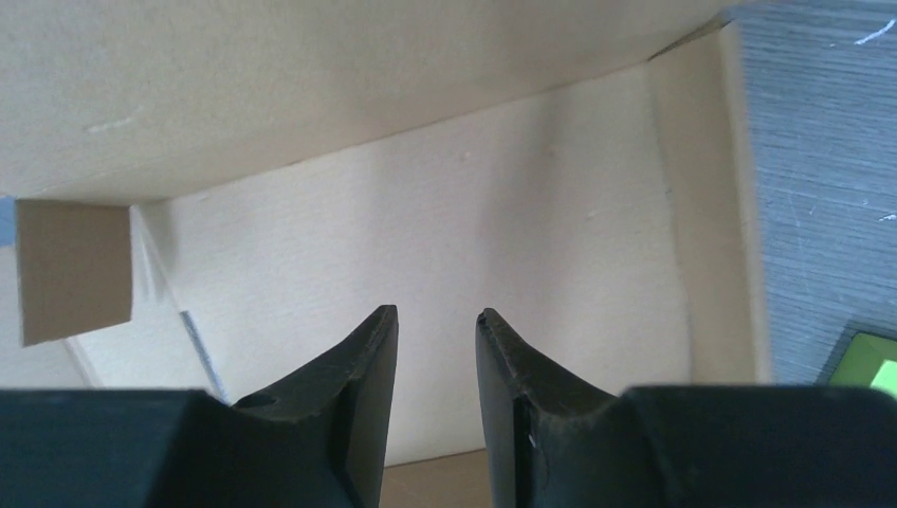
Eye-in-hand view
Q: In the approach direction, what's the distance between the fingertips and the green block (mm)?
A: 7
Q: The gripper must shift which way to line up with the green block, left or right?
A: right
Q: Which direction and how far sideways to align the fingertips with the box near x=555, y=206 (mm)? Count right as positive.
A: 58
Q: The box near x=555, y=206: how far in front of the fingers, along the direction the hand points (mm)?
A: 80
